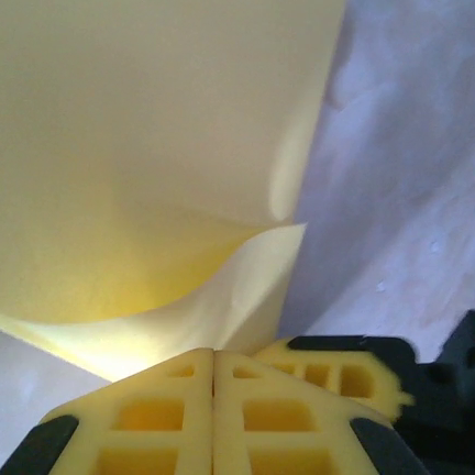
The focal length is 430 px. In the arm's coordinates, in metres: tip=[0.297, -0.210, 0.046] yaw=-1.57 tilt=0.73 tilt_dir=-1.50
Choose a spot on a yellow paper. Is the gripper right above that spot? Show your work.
Yellow paper: at (119, 98)
Where the gripper would land: (143, 314)
Offset right in the image ≈ -0.002 m
Offset up in the image ≈ 0.055 m
Image right, in the arm's axes = (cos(yaw), sin(yaw)) = (cos(-1.57), sin(-1.57)) = (0.001, -1.000)
Image up, in the arm's axes = (-sin(yaw), cos(yaw)) = (1.000, 0.001)
Move = offset right × image right + offset up × image up = -0.002 × (0.001, -1.000) + 0.055 × (1.000, 0.001) = (0.055, 0.002) m
Target = tip + move = (0.297, -0.210) + (0.055, 0.002) = (0.352, -0.208) m
Length of the move = √(0.055² + 0.002²) = 0.055 m
Lined up (within 0.02 m)? 0.055 ≥ 0.02, so no
